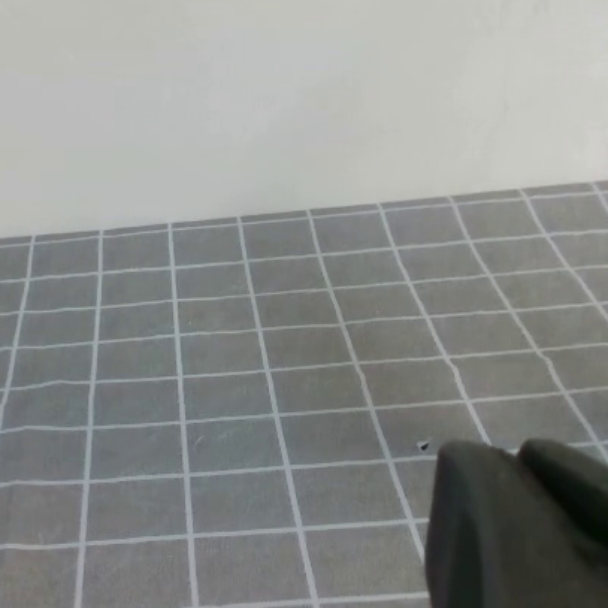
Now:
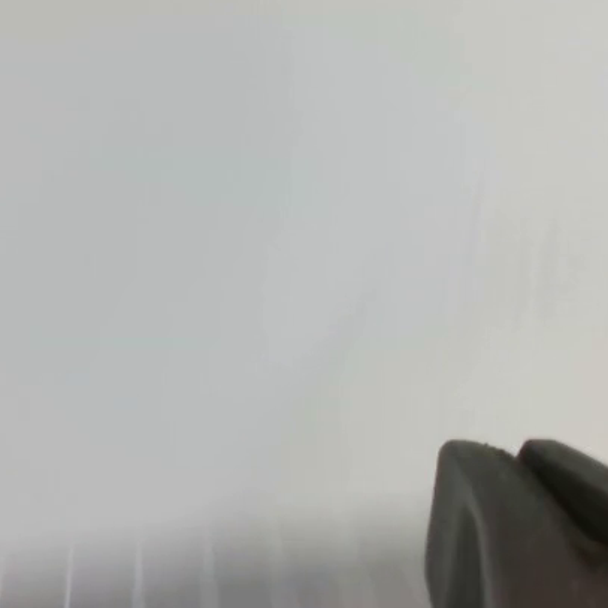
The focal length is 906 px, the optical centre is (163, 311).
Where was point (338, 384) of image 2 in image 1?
[387, 87]
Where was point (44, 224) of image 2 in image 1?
out of view
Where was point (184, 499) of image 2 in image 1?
[215, 210]
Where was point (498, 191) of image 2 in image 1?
out of view
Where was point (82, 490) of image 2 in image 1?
[111, 198]
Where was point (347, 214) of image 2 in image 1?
out of view
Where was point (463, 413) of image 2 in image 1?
[519, 121]
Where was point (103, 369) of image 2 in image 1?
[133, 65]
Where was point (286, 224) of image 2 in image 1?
out of view
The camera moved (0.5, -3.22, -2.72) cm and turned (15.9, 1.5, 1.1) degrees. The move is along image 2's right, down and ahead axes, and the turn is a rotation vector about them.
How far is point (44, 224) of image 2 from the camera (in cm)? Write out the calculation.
Match in image 1: out of view, so can't triangulate
Depth ≈ 59.8 cm
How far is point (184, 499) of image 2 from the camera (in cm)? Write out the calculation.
Match in image 1: (215, 210)
Lens distortion: small
Without the rotation = (215, 210) rotated by (-15.9, -1.5, -1.1) degrees = (192, 462)
Parallax in y = 462 - 499 = -37 px
Pixels from centre = 462 - 311 = 151 px
Depth = (focal length * move down - pixels from centre * move ahead) / parallax = (906 * (-3.22) - 151 * (-2.72)) / (-37) = (-2917.32 - (-410.72)) / (-37) = -2506.6 / (-37) = 67.7 cm
